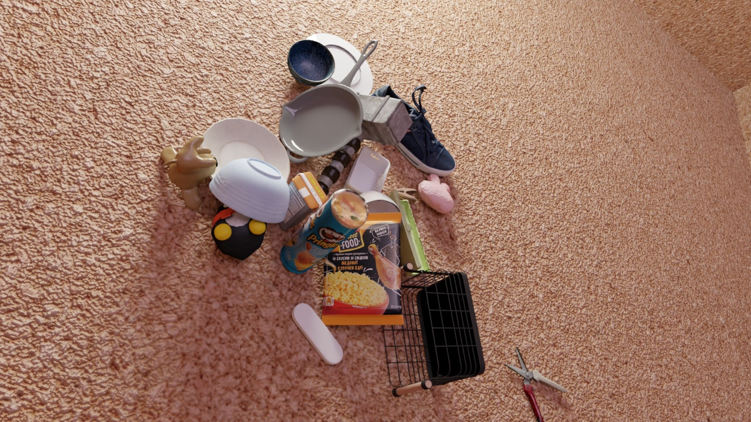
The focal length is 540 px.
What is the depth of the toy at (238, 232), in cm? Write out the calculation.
Edges: (212, 222), (262, 243)
True span ~ 10.0 cm
Span in pixels = sqrt((262 - 212)**2 + (243 - 222)**2) = 54 px
Distance = focal length * true span / span in pixels = 540 * 10.0 / 54 = 100.0 cm
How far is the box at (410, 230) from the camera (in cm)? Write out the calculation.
Edges: (392, 190), (417, 269)
True span ~ 18.9 cm
Span in pixels = sqrt((417 - 392)**2 + (269 - 190)**2) = 83 px
Distance = focal length * true span / span in pixels = 540 * 18.9 / 83 = 123.0 cm
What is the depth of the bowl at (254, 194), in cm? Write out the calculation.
Edges: (210, 190), (289, 190)
True span ~ 14.4 cm
Span in pixels = 289 - 210 = 79 px
Distance = focal length * true span / span in pixels = 540 * 14.4 / 79 = 98.4 cm
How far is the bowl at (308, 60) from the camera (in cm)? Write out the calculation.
Edges: (287, 62), (334, 62)
True span ~ 11.2 cm
Span in pixels = 334 - 287 = 47 px
Distance = focal length * true span / span in pixels = 540 * 11.2 / 47 = 128.7 cm
